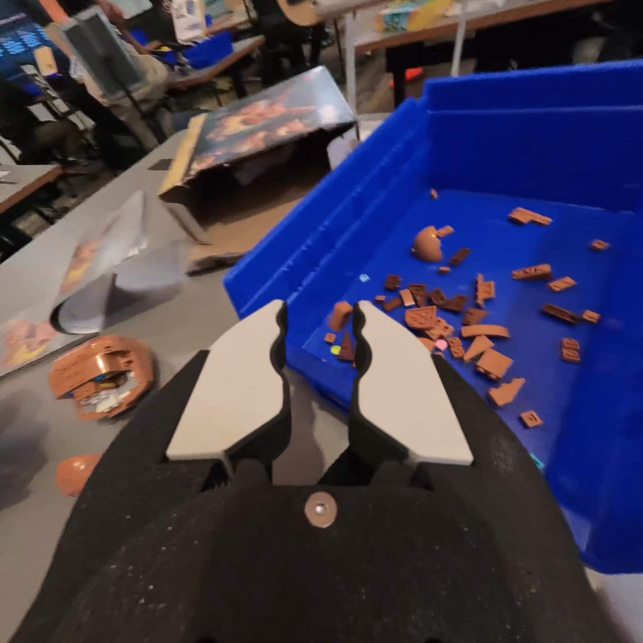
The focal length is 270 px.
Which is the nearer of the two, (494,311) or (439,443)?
(439,443)

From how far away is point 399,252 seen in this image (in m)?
0.278

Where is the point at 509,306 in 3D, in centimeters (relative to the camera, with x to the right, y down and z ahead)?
(14.9, -1.2, 21.4)

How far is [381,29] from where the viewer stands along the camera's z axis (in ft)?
4.141

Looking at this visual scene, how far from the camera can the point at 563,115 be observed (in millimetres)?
217

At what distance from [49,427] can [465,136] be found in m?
0.509

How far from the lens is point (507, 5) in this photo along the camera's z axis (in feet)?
3.299

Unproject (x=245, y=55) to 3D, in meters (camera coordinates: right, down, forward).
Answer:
(-0.598, -2.105, 2.137)

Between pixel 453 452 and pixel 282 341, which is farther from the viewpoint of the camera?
pixel 282 341

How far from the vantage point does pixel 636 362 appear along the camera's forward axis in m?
0.130

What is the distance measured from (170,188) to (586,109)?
443 millimetres

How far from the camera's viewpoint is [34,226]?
2.772 meters

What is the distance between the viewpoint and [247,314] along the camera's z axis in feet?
0.616

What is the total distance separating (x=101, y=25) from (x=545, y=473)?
2276mm

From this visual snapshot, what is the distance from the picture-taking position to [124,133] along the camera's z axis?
6.137 ft

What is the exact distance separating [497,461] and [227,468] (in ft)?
0.207

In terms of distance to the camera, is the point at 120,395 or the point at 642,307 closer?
the point at 642,307

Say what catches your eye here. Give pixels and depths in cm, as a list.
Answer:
- printed cardboard box (264, 125): 37.3 cm
- small brown brick (339, 314): 24.5 cm
- open booklet (104, 250): 29.9 cm
- brown dome (428, 243): 25.0 cm
- blue bin (521, 139): 24.3 cm
- brown model (100, 375): 22.3 cm
